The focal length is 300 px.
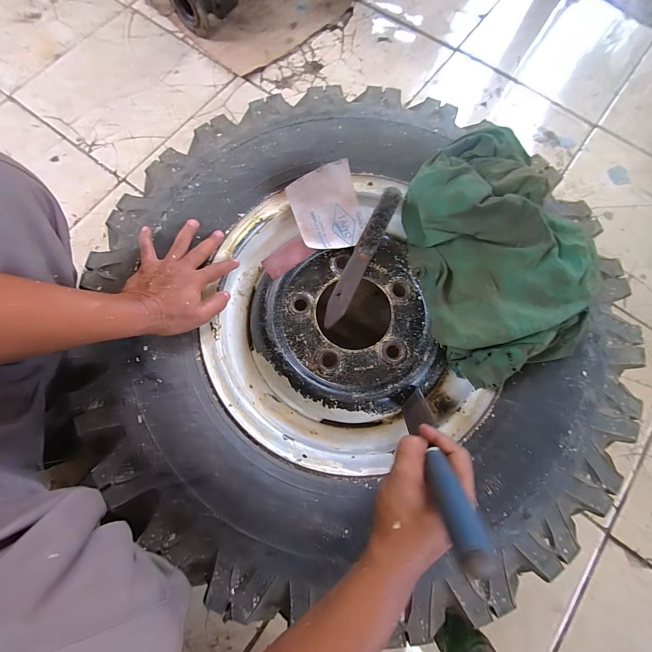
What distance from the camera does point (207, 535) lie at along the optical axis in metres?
0.334

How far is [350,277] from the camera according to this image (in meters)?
0.441

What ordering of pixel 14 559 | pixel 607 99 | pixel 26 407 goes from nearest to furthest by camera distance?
1. pixel 14 559
2. pixel 26 407
3. pixel 607 99

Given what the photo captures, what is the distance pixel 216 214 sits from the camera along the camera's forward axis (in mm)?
441

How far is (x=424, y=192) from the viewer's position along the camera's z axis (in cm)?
41.2

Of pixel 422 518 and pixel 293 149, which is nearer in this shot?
pixel 422 518

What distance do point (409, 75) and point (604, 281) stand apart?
2.276 ft

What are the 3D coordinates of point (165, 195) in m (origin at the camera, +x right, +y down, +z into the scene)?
(-0.234, -0.190, 0.434)

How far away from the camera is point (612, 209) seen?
68.0 centimetres

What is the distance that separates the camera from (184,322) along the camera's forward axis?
38.2 cm

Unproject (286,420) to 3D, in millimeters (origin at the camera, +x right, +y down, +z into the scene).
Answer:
(-58, 138, 435)

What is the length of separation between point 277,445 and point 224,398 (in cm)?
9.4

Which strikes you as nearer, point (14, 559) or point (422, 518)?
point (14, 559)

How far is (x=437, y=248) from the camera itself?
0.444 metres

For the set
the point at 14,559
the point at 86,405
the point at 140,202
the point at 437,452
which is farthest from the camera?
the point at 140,202

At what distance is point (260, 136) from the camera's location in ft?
1.490

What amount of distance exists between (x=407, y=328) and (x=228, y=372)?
0.885ft

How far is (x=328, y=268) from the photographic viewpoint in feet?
1.545

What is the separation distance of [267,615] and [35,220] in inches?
19.03

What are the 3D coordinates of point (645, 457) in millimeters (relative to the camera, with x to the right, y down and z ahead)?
(601, 248, 559)

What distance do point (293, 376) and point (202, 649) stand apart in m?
0.475

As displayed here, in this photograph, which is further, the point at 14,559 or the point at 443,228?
the point at 443,228

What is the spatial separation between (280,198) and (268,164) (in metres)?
0.051
